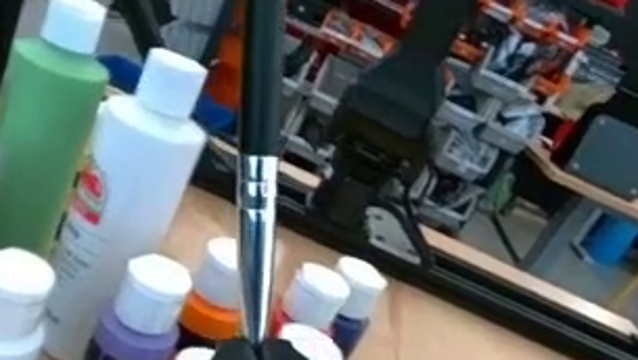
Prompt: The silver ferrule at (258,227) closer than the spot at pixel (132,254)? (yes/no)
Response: Yes

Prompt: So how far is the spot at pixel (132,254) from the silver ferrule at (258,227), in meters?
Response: 0.224m

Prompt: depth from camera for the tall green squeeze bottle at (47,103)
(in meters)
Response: 0.315m

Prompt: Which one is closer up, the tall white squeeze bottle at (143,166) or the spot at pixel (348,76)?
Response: The tall white squeeze bottle at (143,166)

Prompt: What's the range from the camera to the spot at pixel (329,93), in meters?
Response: 2.298m

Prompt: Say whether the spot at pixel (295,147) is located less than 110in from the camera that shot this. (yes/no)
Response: Yes

